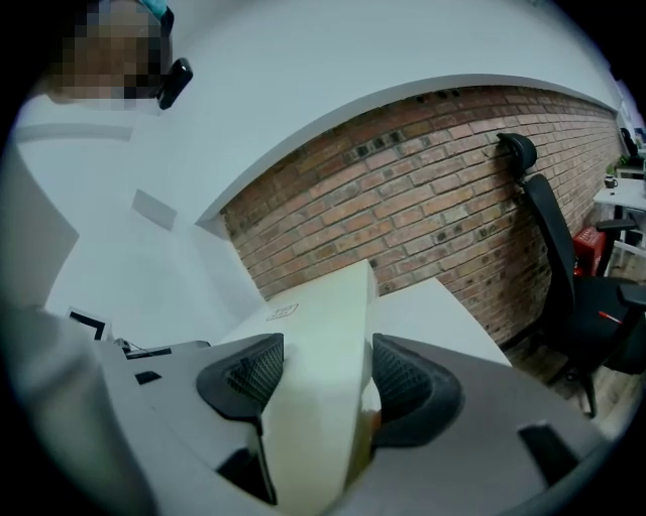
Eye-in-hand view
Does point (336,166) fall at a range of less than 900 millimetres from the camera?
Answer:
yep
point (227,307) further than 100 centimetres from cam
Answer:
nope
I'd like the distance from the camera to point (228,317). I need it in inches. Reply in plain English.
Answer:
Relative to the camera, point (228,317) sits at a depth of 24 inches.
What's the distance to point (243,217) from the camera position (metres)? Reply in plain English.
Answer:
The camera is separated from point (243,217) by 0.69 metres.
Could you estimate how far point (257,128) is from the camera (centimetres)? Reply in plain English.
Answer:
In this image, the depth of point (257,128) is roughly 41 centimetres.
